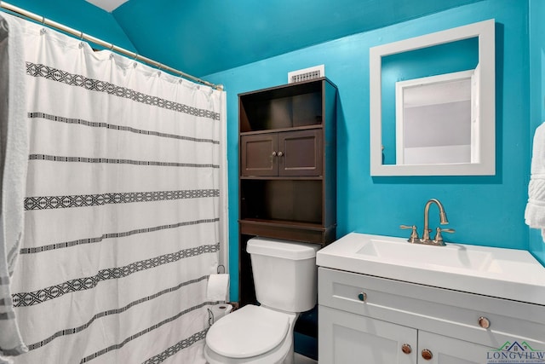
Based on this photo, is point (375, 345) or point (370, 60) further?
point (370, 60)

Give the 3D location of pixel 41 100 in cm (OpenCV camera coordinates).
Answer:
(-102, -36, 121)

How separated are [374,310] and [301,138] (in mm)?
991

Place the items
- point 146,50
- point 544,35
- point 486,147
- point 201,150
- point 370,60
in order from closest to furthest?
point 544,35, point 486,147, point 370,60, point 201,150, point 146,50

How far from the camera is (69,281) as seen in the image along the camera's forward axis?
1.29 metres

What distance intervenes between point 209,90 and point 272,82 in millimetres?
483

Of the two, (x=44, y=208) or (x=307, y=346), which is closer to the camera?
(x=44, y=208)

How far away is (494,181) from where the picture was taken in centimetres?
137

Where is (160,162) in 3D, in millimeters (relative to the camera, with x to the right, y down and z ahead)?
(-703, -123, 1716)

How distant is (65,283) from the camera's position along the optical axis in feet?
4.19

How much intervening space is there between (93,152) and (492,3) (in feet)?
7.02

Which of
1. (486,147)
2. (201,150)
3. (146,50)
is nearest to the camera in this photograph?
(486,147)

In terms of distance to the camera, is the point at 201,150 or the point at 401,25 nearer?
the point at 401,25

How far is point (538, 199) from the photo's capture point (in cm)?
90

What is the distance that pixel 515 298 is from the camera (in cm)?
96

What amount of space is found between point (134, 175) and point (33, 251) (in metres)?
0.57

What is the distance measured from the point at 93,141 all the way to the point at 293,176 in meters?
1.10

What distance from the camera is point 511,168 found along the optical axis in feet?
4.37

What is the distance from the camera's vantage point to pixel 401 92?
5.19 ft

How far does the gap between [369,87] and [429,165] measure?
58 cm

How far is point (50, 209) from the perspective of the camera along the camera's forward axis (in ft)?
4.03

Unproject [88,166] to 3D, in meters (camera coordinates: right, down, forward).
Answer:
(-0.93, -0.08, 1.38)

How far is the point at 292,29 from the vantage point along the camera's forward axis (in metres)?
1.79
